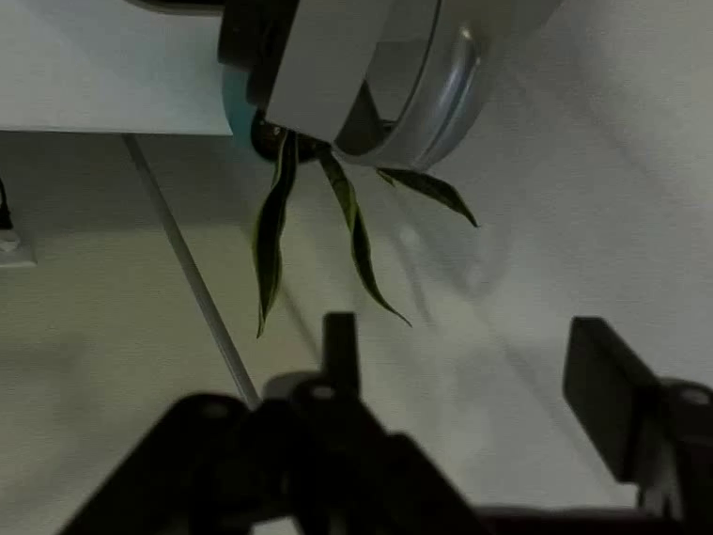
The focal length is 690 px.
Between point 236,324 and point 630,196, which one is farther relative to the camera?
point 236,324

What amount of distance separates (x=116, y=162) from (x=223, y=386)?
0.549 m

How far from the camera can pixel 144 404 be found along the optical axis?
1090 mm

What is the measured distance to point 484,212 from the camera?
92.9 centimetres

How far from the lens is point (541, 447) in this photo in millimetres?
912

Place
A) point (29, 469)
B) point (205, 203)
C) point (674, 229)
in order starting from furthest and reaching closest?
point (205, 203)
point (29, 469)
point (674, 229)

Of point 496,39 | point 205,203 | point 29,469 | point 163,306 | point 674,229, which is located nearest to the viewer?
point 496,39

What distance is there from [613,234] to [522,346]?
201 mm

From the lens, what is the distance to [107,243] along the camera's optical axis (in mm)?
1264

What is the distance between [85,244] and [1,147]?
10.07 inches

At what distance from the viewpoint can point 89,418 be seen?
1.034 meters

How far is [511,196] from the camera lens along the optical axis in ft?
2.935

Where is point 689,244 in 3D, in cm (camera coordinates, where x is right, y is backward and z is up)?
(34.9, -73.1, 2.4)

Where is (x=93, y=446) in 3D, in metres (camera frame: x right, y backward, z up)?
(-0.389, -1.010, -0.264)

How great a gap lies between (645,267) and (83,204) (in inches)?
39.25

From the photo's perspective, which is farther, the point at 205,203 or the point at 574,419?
the point at 205,203

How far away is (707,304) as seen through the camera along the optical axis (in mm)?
722

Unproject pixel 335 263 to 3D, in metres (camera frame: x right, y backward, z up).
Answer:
(-0.037, -1.210, 0.006)

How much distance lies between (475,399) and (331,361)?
0.883 metres

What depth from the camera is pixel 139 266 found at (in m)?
1.266

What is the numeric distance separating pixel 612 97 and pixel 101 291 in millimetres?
869

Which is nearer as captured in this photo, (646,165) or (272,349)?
(646,165)

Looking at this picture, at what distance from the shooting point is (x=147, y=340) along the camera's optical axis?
1167mm
